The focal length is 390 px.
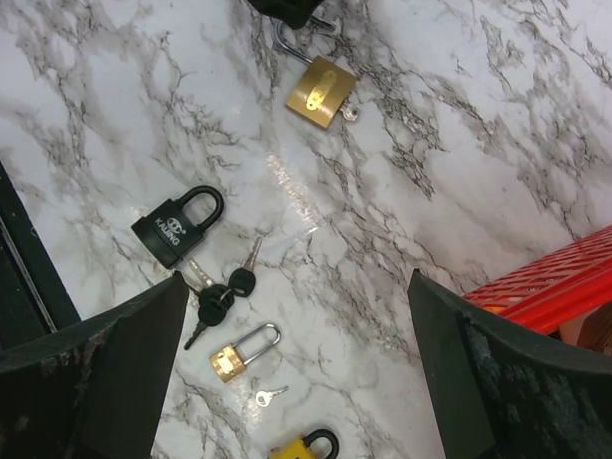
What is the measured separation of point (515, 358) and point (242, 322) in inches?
13.84

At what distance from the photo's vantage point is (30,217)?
0.411 meters

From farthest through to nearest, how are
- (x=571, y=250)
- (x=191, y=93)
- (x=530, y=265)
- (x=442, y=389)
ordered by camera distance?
(x=191, y=93) > (x=530, y=265) > (x=571, y=250) > (x=442, y=389)

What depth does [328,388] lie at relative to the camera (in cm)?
39.4

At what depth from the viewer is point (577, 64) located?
43.4 cm

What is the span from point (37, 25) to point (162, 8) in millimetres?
137

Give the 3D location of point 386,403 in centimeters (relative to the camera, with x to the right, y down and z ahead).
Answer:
(8.2, 17.6, 39.3)

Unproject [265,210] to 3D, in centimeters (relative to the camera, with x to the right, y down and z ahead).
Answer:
(-4.2, -2.0, 41.3)

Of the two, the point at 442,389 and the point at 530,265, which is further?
the point at 530,265

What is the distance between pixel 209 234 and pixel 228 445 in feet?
0.697

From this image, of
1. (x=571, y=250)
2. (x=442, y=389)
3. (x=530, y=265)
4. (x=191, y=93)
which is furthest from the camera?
(x=191, y=93)

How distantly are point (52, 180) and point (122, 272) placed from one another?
0.408ft

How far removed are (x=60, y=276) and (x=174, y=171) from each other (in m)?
0.159

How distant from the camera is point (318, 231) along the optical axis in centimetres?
41.1

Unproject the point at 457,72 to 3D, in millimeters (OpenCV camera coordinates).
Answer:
(168, -174, 431)

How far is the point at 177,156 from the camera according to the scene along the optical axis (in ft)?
1.373

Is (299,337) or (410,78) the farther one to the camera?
(410,78)

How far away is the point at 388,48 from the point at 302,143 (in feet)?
0.477

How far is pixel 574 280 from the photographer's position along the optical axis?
0.584ft

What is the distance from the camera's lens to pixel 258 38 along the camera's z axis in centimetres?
43.3

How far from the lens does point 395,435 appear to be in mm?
390

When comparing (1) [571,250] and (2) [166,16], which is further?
(2) [166,16]

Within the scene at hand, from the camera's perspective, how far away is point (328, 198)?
415mm
